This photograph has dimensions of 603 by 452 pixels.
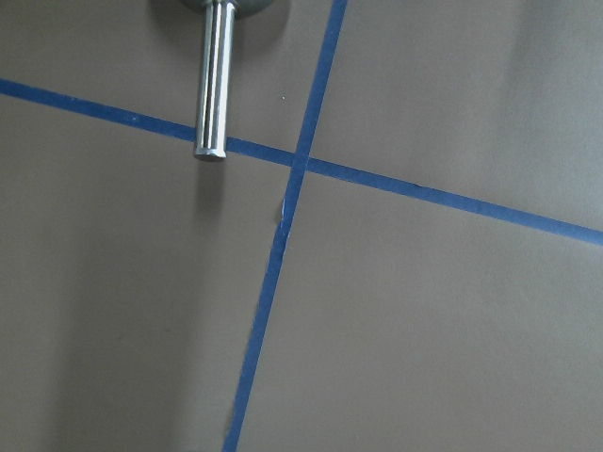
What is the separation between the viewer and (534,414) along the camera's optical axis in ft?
1.081

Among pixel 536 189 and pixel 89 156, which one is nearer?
pixel 89 156

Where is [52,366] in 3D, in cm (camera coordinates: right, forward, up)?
(-17.3, 30.0, -9.8)

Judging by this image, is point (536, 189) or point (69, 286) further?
point (536, 189)

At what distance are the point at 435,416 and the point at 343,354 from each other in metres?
0.085

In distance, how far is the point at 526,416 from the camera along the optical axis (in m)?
0.329

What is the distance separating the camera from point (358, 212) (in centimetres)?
31.4

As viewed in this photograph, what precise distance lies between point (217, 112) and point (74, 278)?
155mm

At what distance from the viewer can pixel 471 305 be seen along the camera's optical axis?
323 mm

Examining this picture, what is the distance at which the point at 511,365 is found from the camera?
12.87 inches

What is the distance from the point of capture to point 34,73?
0.964ft

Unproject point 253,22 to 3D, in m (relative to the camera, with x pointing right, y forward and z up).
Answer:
(-0.034, 0.304, 0.142)

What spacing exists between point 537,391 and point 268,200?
0.249 m

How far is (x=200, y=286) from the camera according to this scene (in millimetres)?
307

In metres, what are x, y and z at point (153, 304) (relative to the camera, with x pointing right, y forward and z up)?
(-0.104, 0.304, -0.056)

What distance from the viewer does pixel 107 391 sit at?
0.304 m

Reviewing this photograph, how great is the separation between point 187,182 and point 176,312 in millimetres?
92

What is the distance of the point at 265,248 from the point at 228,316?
0.055 m

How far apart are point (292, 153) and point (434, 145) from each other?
10.4 centimetres

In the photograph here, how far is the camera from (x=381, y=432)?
0.320m
